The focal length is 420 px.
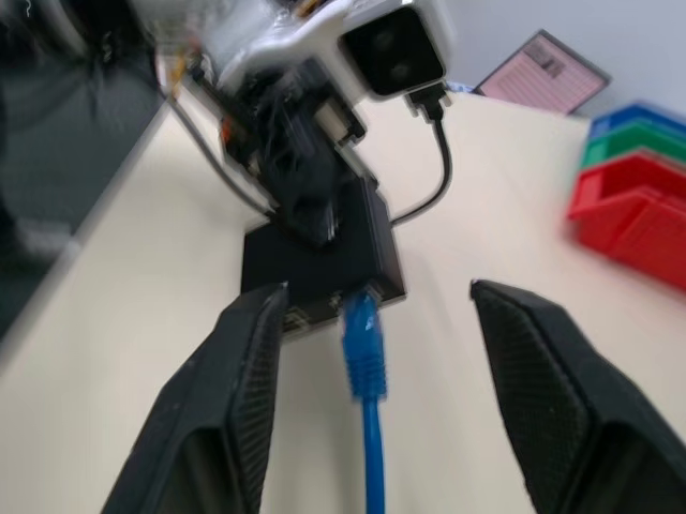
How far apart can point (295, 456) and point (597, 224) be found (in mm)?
354

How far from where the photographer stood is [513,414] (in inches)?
3.11

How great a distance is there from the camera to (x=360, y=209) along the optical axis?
18.1 cm

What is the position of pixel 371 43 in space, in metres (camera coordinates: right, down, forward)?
(0.015, -0.090, 0.177)

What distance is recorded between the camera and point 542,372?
68 millimetres

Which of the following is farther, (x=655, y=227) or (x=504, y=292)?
(x=655, y=227)

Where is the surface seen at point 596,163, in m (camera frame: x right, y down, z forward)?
(0.292, -0.106, 0.470)

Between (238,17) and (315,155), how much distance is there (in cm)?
8.0

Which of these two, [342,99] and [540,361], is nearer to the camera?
[540,361]

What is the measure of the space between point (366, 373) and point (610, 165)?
1.384 feet

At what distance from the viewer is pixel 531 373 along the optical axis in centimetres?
7.2

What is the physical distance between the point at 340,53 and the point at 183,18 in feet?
0.284

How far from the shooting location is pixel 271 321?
8.0cm

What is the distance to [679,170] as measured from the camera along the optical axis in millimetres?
421

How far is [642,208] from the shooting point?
0.360 metres

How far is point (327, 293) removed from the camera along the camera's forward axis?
164 millimetres

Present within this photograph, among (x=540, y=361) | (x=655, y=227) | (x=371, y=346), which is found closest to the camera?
(x=540, y=361)

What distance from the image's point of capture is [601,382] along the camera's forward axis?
0.205ft

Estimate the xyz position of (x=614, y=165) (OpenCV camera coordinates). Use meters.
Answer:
(0.293, -0.097, 0.440)

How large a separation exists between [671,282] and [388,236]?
0.361 meters

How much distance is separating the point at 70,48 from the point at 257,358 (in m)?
0.269

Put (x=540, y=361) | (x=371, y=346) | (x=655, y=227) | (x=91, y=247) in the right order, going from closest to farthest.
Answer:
(x=540, y=361), (x=371, y=346), (x=91, y=247), (x=655, y=227)

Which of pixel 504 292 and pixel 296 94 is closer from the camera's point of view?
pixel 504 292
